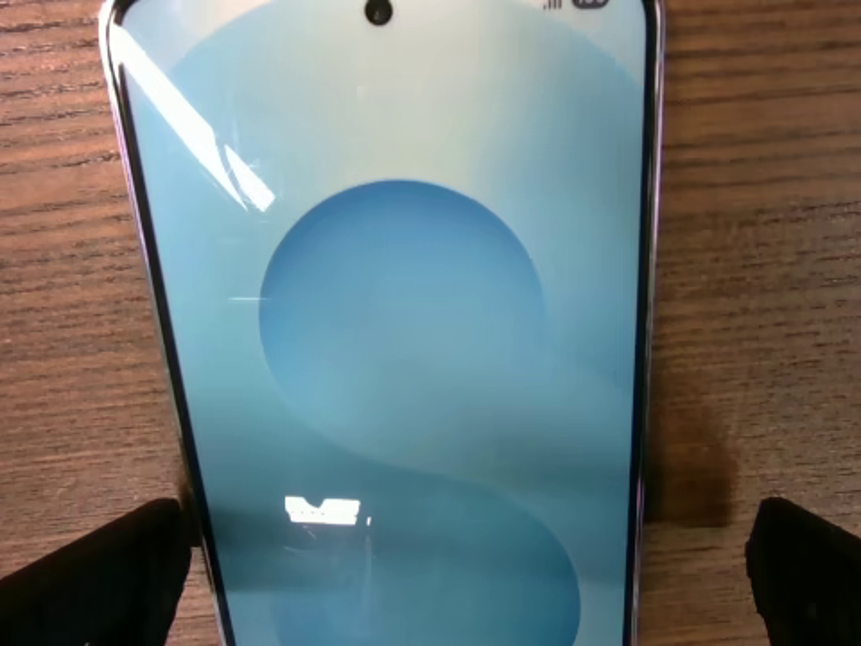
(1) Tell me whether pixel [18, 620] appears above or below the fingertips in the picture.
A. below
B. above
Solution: A.
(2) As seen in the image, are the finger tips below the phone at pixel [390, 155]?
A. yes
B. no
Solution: A.
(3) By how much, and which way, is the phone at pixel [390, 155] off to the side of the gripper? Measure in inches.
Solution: left by 0.4 in
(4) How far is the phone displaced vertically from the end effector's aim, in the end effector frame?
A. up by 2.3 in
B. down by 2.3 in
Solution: A.
